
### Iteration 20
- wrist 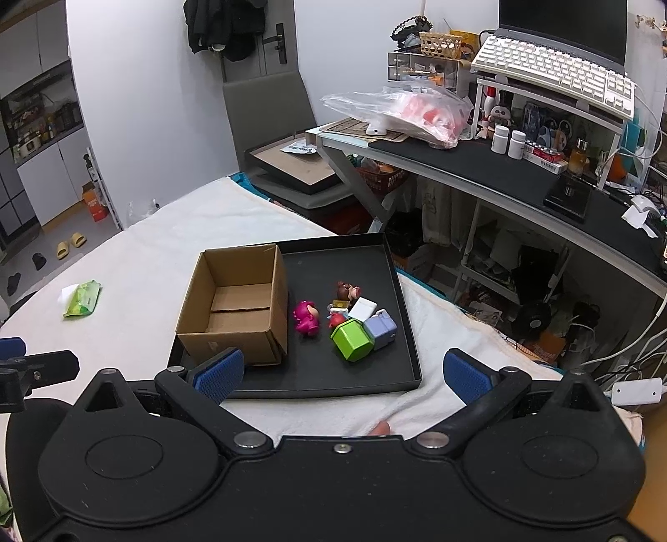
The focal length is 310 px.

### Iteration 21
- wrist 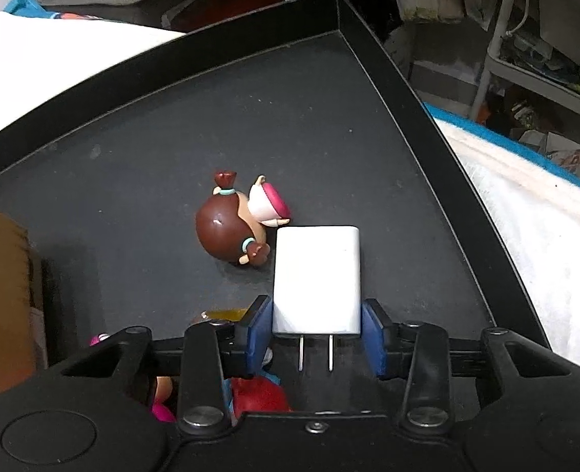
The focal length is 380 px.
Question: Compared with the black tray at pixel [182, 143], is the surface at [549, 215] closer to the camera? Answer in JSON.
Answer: {"answer": true}

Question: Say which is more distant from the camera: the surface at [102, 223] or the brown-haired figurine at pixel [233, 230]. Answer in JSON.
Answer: {"answer": "surface at [102, 223]"}

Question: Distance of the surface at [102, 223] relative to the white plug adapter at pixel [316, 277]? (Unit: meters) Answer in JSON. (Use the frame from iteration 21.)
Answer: {"answer_m": 0.140}

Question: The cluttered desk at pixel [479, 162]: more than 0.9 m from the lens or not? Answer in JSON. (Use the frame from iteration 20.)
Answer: {"answer": false}

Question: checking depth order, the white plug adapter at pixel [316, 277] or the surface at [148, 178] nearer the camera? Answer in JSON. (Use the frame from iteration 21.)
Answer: {"answer": "white plug adapter at pixel [316, 277]"}

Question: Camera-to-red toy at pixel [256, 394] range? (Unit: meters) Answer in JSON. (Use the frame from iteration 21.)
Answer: {"answer_m": 0.125}

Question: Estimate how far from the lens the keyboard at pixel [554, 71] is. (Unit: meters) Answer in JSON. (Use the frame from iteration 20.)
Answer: {"answer_m": 0.394}

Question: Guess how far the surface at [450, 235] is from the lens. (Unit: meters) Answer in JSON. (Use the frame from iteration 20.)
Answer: {"answer_m": 0.876}

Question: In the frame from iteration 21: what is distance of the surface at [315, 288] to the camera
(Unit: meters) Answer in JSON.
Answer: {"answer_m": 0.135}

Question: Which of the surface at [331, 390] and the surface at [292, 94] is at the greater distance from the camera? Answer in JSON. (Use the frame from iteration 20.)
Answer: {"answer": "surface at [292, 94]"}

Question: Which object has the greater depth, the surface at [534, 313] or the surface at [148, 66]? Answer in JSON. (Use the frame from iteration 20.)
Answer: {"answer": "surface at [148, 66]"}

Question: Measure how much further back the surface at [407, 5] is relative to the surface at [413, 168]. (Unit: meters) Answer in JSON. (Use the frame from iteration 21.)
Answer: {"answer_m": 0.259}

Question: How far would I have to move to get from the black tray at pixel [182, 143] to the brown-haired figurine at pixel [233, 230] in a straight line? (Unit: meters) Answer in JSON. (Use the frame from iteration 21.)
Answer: {"answer_m": 0.086}

